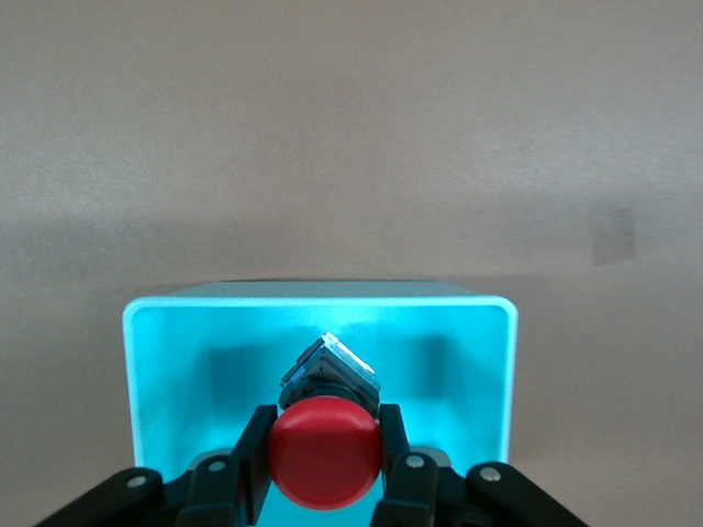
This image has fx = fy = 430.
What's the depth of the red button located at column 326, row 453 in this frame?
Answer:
0.134 m.
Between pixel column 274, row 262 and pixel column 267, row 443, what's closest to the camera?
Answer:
Pixel column 267, row 443.
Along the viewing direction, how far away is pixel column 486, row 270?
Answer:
0.225 m.
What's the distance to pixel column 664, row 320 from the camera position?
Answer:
0.236 m.
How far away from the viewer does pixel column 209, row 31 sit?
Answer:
0.201 m.
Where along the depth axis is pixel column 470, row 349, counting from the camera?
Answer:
0.197 m.
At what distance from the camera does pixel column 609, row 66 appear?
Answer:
0.214 m.
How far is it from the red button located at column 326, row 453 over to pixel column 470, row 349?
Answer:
0.091 m.
